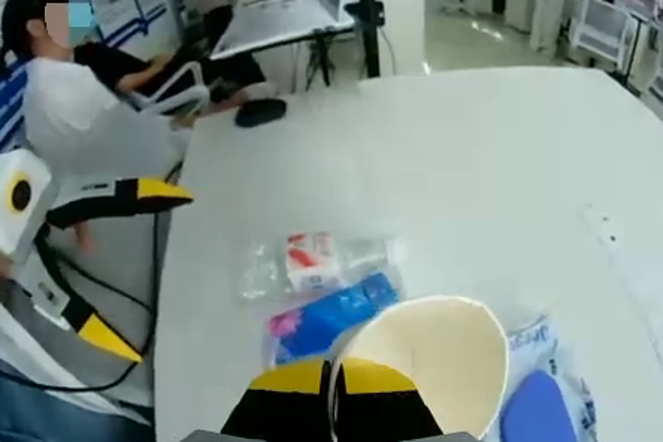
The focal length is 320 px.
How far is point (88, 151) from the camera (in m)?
0.382
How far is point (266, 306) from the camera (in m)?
0.325
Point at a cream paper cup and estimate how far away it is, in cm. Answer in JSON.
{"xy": [445, 341], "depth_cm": 11.6}
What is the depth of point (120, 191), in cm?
22.2
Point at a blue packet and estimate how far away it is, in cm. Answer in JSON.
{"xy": [305, 330], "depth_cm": 28.7}
